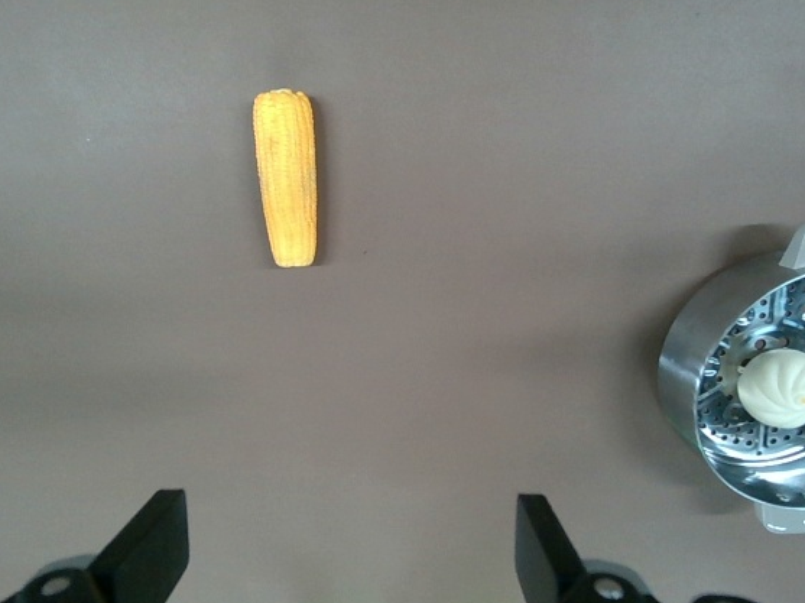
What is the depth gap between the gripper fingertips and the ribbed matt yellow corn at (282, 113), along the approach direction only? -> About 13.0 inches.
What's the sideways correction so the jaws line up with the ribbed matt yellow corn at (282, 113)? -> Left: 3.1 inches.
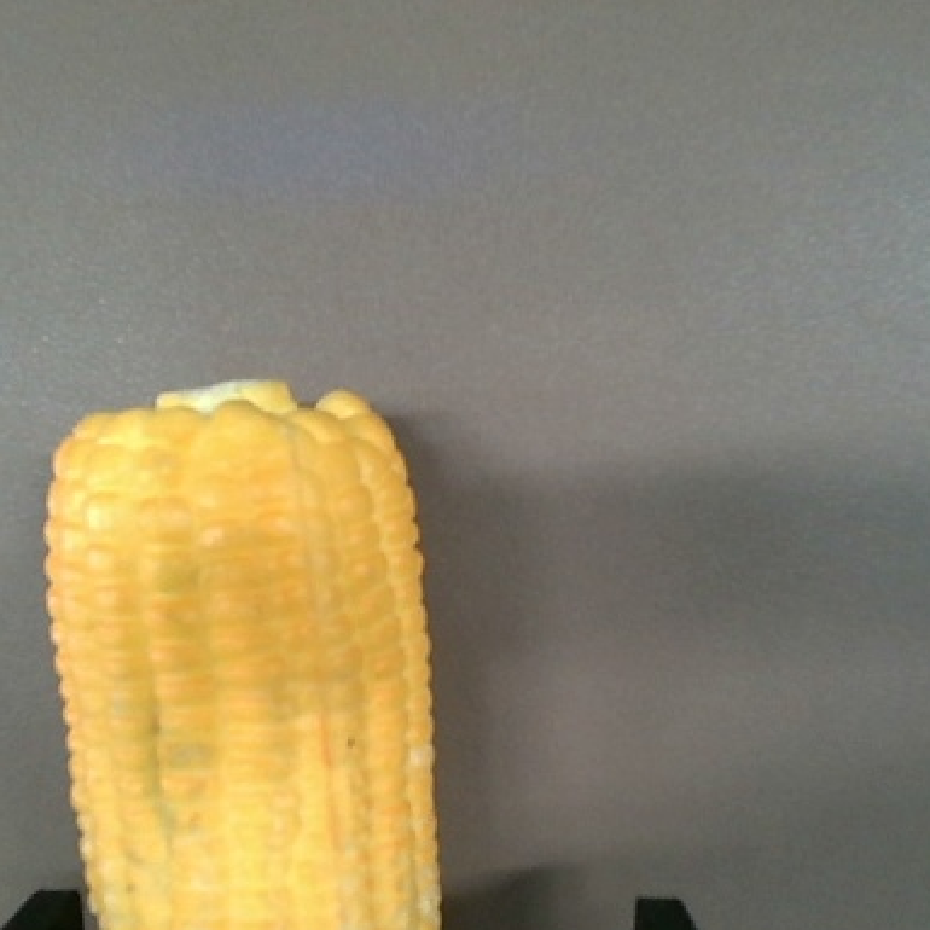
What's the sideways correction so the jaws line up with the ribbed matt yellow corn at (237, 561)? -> Left: 0.5 inches.
